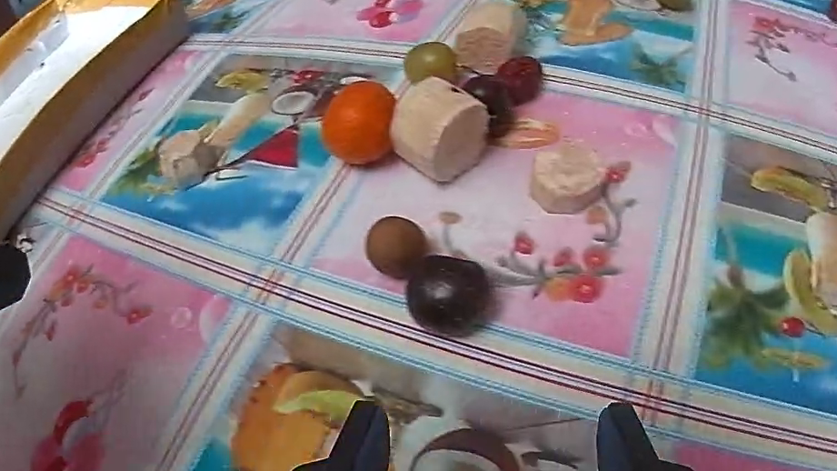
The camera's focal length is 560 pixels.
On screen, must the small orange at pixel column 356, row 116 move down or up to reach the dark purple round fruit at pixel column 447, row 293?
down
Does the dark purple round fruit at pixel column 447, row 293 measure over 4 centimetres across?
No
